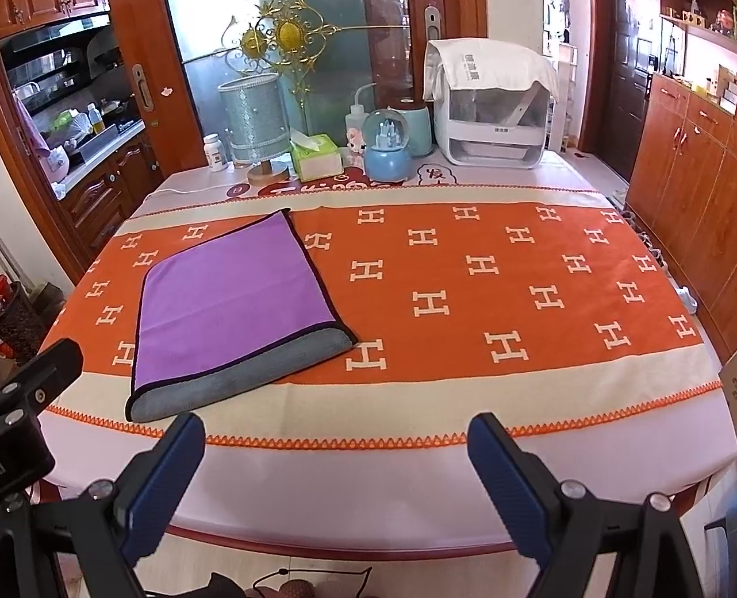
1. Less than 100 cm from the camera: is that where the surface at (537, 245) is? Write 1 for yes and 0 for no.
1
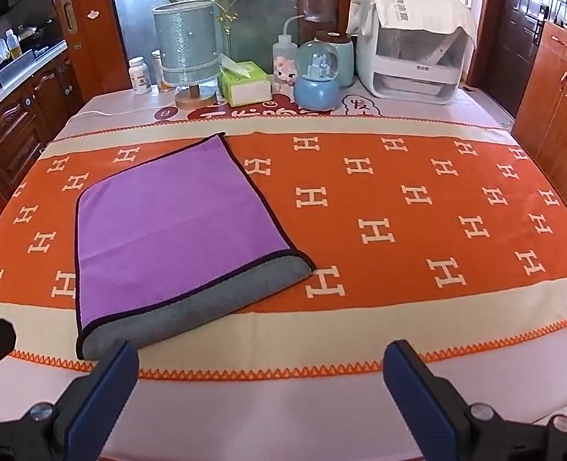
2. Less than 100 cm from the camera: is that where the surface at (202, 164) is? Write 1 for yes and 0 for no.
1
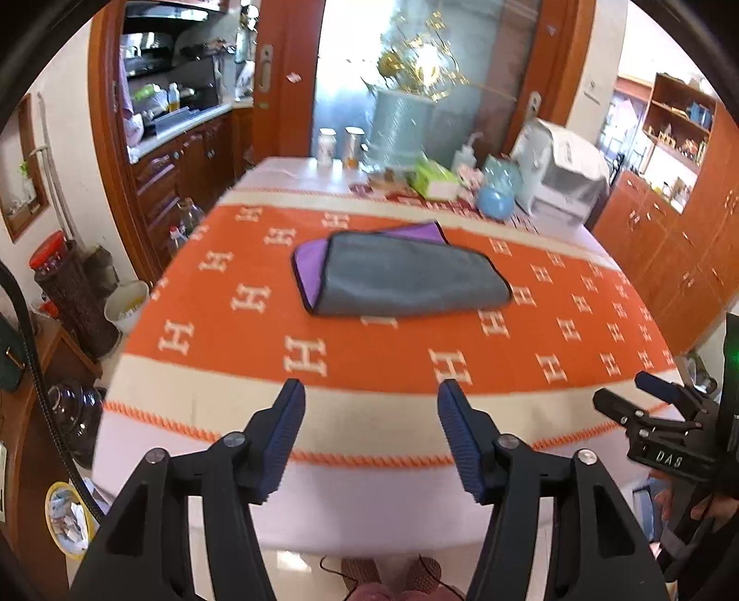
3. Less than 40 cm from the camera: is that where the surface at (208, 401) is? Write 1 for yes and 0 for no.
1
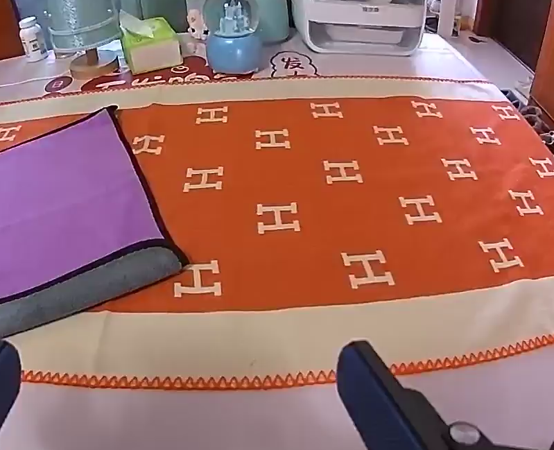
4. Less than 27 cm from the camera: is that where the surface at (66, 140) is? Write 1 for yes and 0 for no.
0
